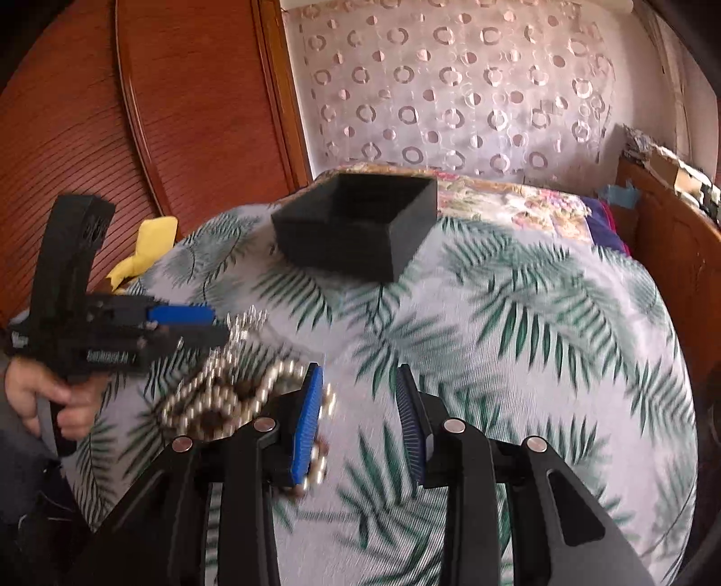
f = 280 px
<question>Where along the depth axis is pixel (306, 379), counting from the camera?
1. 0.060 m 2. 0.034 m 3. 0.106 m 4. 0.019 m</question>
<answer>3</answer>
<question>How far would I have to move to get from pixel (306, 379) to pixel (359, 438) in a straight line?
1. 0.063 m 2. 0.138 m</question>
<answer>1</answer>
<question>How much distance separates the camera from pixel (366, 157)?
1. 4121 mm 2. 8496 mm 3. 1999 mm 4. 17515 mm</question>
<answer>3</answer>
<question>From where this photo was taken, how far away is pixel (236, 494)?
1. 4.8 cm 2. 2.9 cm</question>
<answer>1</answer>
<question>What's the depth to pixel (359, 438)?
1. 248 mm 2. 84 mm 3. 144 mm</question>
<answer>3</answer>
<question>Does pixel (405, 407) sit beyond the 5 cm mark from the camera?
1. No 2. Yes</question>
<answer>2</answer>
